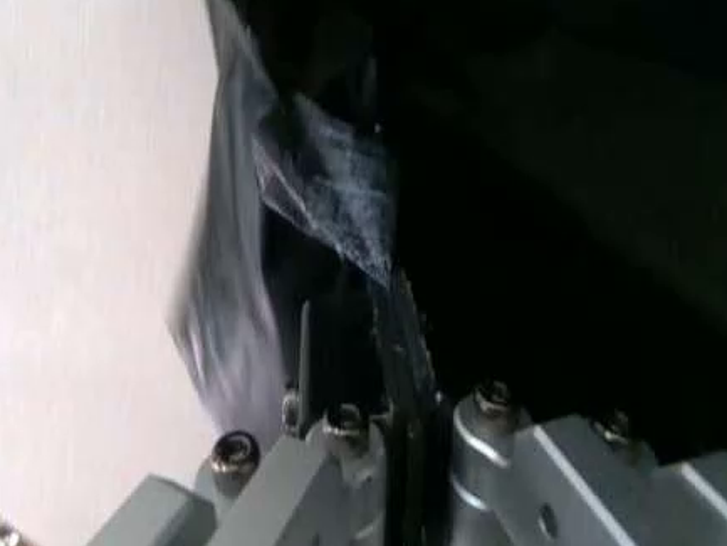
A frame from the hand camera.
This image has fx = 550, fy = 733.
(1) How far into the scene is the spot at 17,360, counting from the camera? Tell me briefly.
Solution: Somewhere near 366 mm.
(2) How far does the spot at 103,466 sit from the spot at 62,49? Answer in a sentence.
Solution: I get 261 mm.
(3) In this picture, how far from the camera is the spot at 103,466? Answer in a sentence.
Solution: The spot at 103,466 sits about 404 mm away.
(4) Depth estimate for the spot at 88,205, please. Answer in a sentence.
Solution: That's 277 mm.
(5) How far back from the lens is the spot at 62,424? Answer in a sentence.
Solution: The camera is 390 mm from the spot at 62,424.
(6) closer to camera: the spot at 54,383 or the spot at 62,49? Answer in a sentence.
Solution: It's the spot at 62,49.
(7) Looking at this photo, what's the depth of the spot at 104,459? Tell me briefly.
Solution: 399 mm from the camera.
